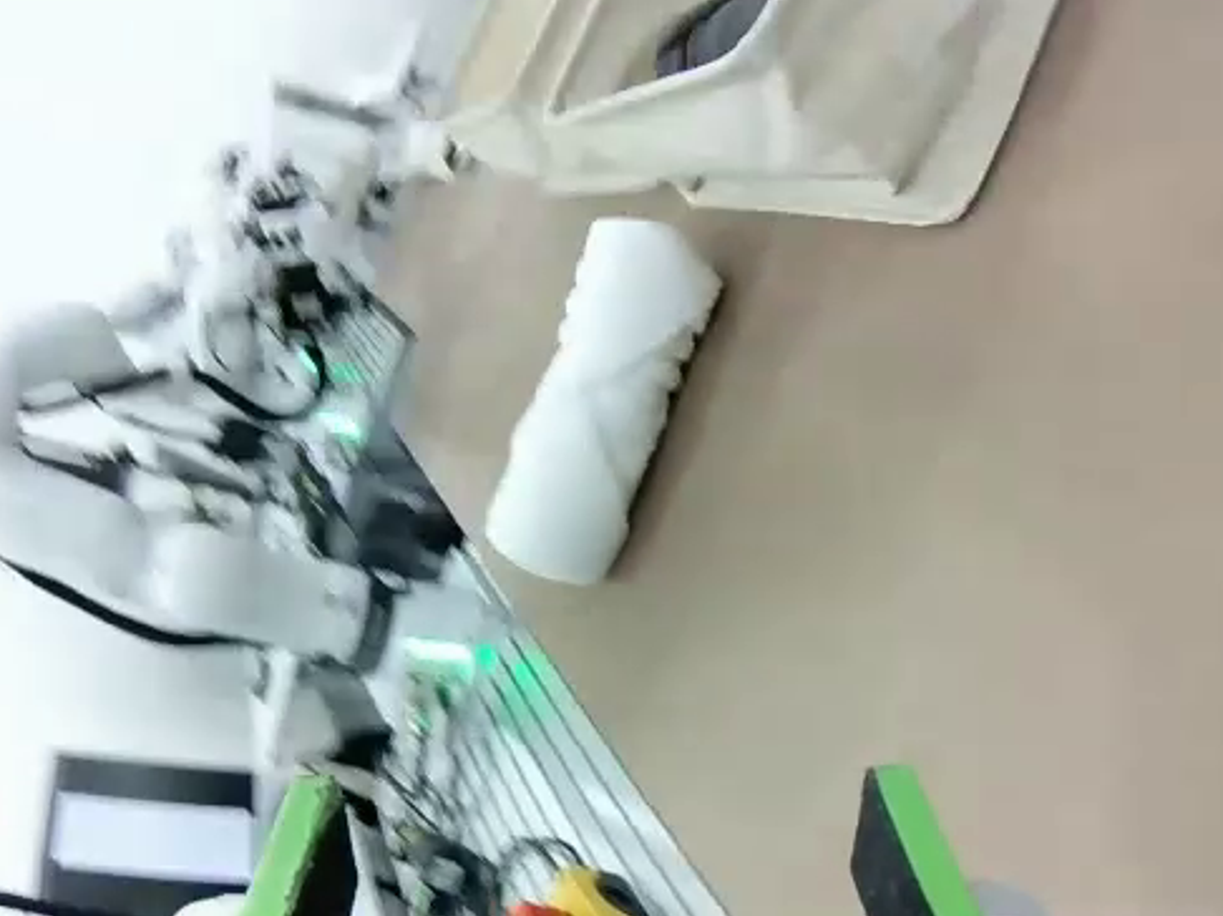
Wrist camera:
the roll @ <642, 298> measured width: 7.4 centimetres
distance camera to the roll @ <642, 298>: 48.9 centimetres
